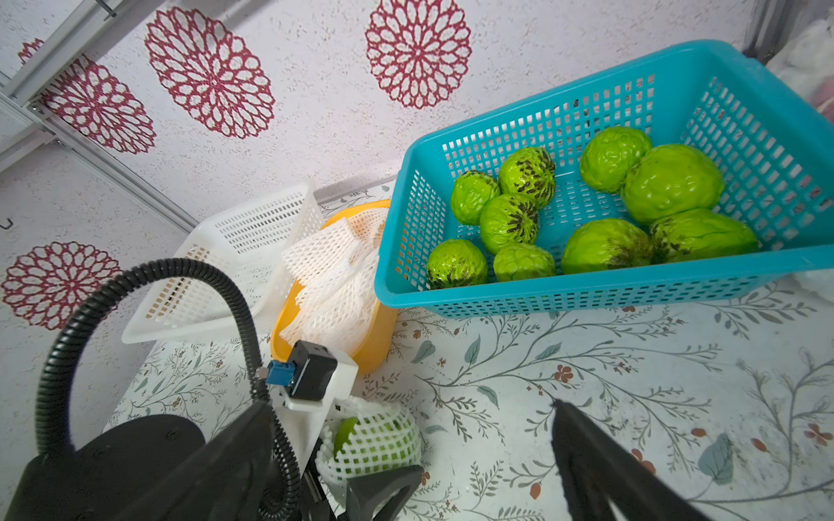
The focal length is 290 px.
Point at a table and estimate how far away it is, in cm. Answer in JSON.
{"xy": [586, 361], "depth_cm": 28.0}
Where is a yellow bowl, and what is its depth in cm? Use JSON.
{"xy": [378, 334], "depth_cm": 34.0}
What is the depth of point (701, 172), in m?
0.26
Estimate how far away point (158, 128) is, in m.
0.61
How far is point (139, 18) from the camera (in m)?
0.47
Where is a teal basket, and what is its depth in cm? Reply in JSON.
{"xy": [541, 292], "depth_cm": 22.4}
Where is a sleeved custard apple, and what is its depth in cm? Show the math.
Pixel: (375, 439)
Opposite edges: (316, 462), (413, 414)
Size in the image = √((413 - 316)² + (462 - 414)²) = 108 px
Actual size ≈ 8.5 cm
Depth = focal length · actual size / size in the image = 290 · 8.5 / 108 = 22.8 cm
